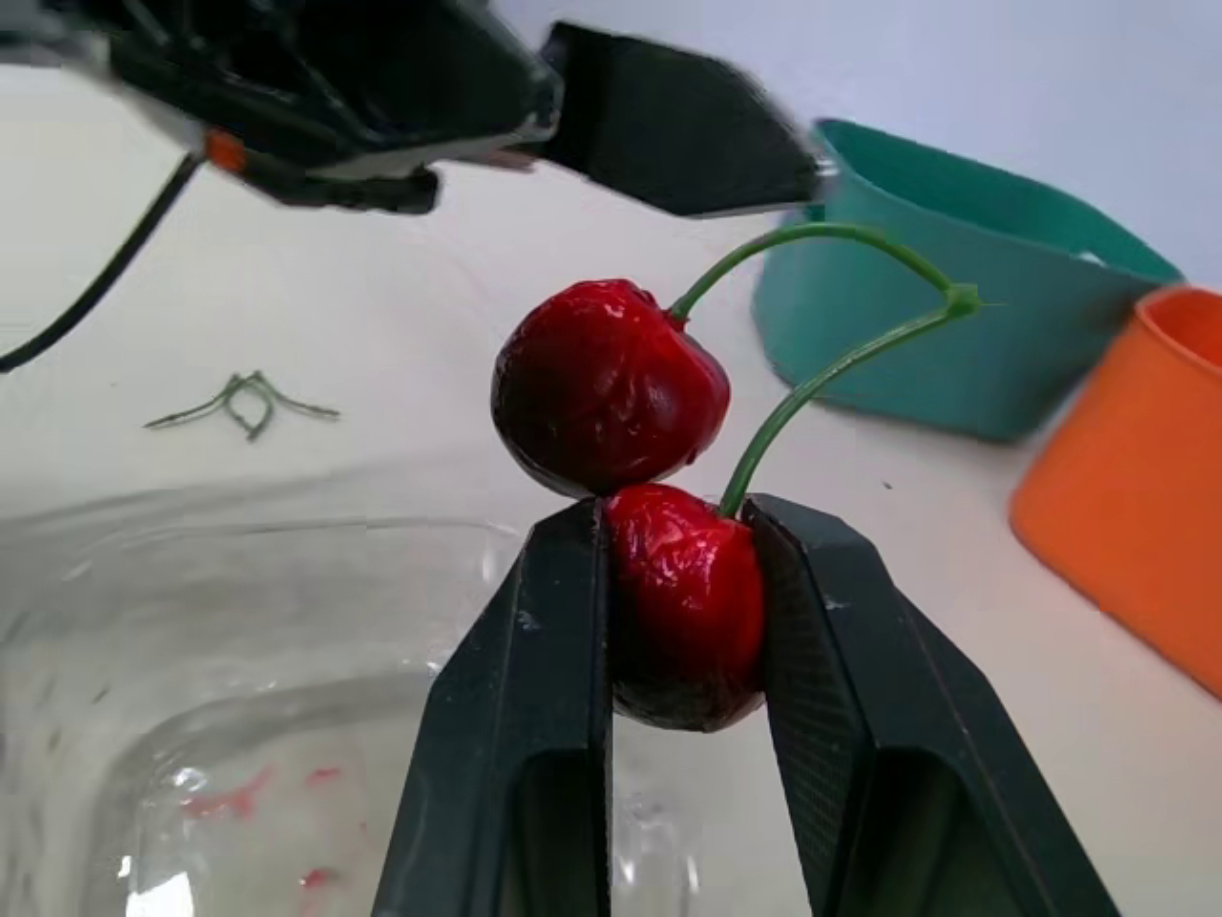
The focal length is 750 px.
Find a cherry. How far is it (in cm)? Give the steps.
Location: (608, 400)
Opposite edges: (537, 309), (667, 475)
Size in the image = sqrt((667 - 537)^2 + (475 - 309)^2) = 211 px
True size: about 2.7 cm
Depth = focal length * true size / size in the image = 750 * 2.7 / 211 = 9.6 cm
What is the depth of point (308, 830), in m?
0.227
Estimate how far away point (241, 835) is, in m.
0.221
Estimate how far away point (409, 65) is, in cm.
10.1
